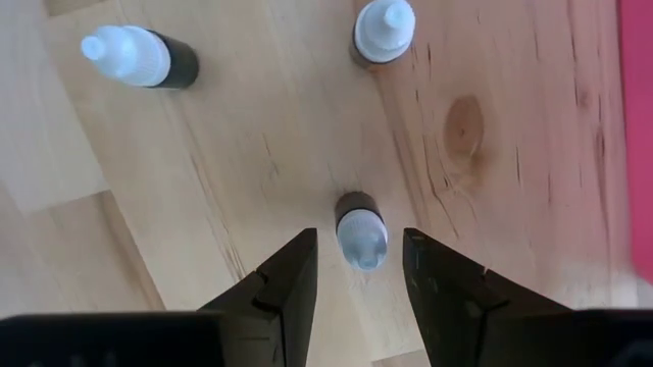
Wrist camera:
Is the gap between the camera and the surface at (380,66) smaller than 0.2 m?
Answer:
yes
Camera distance of the surface at (201,180), in meters? A rough figure will do.
Answer:
~0.14 m
distance from the surface at (380,66) to the surface at (253,263), in meters? A rough figure will do.
Answer:
~0.10 m
Estimate depth: the surface at (541,150). Give it in meters. A rough figure will do.
Answer:
~0.14 m
Let me know the depth of the surface at (253,263). Give it in meters. A rough figure will do.
Answer:
~0.15 m
Along the viewing direction, how far away is the surface at (18,181), in meters? A rough figure will do.
Answer:
~0.14 m
Guess how far the surface at (403,225) is from the lens. Give it in meters. A rough figure will do.
Answer:
~0.15 m
What's the camera's distance to the surface at (447,163), in meters? A rough figure will do.
Answer:
~0.14 m
